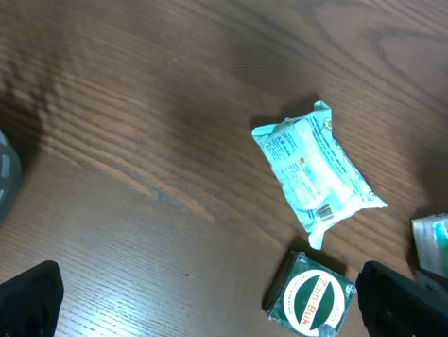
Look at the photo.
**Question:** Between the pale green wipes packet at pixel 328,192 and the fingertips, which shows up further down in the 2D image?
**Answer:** The fingertips

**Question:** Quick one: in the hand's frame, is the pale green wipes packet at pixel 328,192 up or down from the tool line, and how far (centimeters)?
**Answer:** Down 6.5 centimeters

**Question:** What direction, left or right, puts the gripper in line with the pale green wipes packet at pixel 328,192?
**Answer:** Right

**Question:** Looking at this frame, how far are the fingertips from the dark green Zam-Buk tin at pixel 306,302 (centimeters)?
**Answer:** Approximately 20.9 centimeters

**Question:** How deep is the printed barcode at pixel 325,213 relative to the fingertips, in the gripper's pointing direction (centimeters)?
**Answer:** Approximately 15.7 centimeters

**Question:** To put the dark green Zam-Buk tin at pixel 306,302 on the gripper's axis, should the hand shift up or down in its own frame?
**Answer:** Down

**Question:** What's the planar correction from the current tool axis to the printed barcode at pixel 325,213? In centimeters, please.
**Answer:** Right 10.5 centimeters, then down 8.1 centimeters

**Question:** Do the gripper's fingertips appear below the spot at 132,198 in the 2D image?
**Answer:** Yes

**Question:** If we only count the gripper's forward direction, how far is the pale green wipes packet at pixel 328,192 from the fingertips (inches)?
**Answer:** Approximately 6.5 inches

